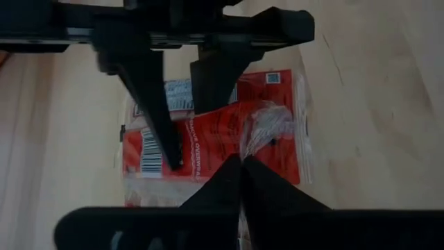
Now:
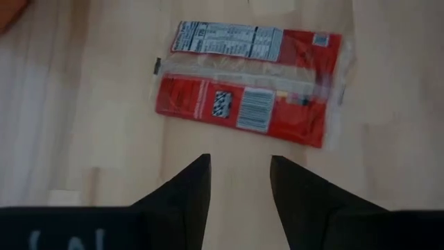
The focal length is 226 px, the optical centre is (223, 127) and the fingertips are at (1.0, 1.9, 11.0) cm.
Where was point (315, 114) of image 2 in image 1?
[286, 151]
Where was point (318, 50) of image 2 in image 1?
[273, 87]
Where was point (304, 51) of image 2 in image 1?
[260, 92]
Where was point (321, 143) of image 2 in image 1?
[299, 177]
